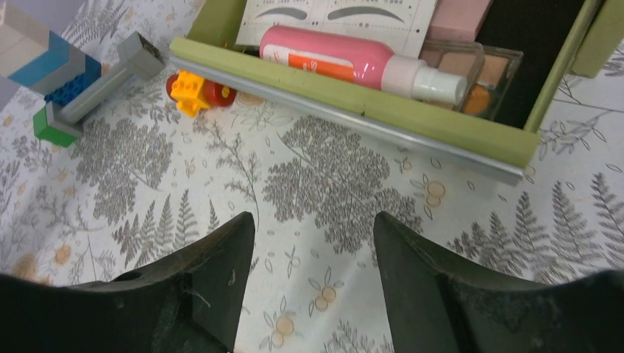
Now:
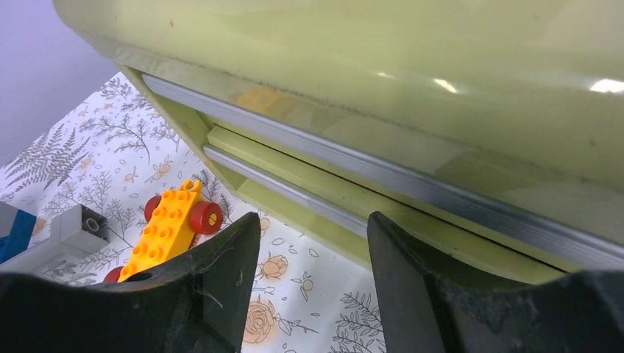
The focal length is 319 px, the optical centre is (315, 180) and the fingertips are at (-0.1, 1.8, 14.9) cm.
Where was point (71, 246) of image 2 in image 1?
[137, 67]
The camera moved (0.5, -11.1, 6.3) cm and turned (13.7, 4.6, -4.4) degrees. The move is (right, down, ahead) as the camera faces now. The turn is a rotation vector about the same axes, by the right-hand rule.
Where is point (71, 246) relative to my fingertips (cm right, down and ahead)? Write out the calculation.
Same point in image 1: (137, 67)
Lens distortion: small
Without the rotation = (137, 67) rotated by (-13.7, -4.6, 4.4) degrees = (120, 130)
Shift in y = 130 - 246 = -116 px
Pixels from centre = 130 - 180 = -50 px
Depth = (focal length · move down - pixels from centre · move ahead) / shift = (319 · (-11.1) - (-50) · 6.3) / (-116) = (-3540.9 - (-315)) / (-116) = -3225.9 / (-116) = 27.8 cm
Right of the camera ≈ -21.6 cm
Down from the camera ≈ 5.9 cm
Offset = (right, down, depth) - fingertips = (-21.6, 5.9, 27.8) - (-0.1, 1.8, 14.9) = (-21.5, 4.1, 12.9) cm
Would closing now pinch that exact spot? no
